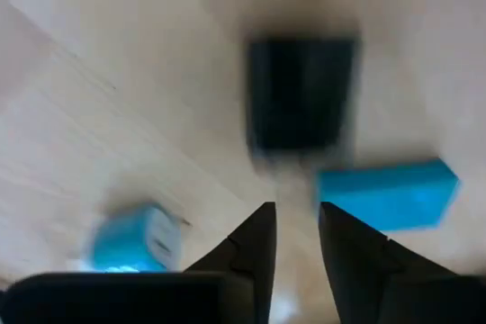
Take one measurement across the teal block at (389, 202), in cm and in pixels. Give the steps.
Actual size ≈ 3.2 cm
Edges: (386, 166), (392, 230)
Size in the image = √((392 − 386)² + (230 − 166)²) = 64 px
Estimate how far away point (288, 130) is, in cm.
11.1
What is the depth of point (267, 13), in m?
0.10
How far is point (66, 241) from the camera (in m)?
0.16
